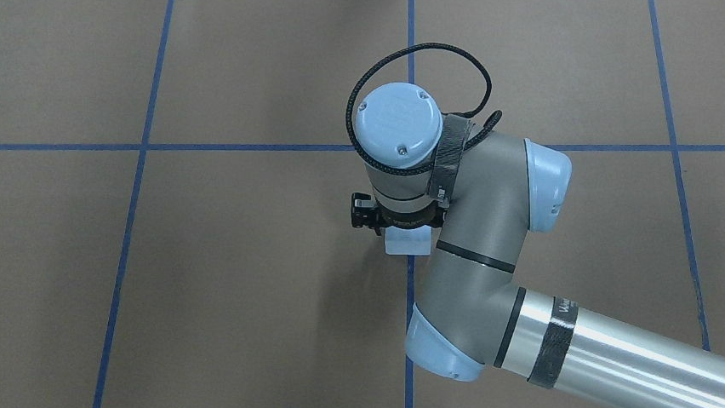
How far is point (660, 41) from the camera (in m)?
0.98
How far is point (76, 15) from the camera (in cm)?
97.9
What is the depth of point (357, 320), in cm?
80.5
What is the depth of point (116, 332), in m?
0.80
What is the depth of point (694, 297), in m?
0.82
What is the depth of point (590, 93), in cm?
93.7
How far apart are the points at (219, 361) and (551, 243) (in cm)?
48.3
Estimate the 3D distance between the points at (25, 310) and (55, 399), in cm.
13.0
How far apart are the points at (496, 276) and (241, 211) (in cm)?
48.1
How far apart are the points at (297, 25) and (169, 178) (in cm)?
32.2
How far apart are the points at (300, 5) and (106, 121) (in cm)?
35.5
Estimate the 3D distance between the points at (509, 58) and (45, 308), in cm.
76.8
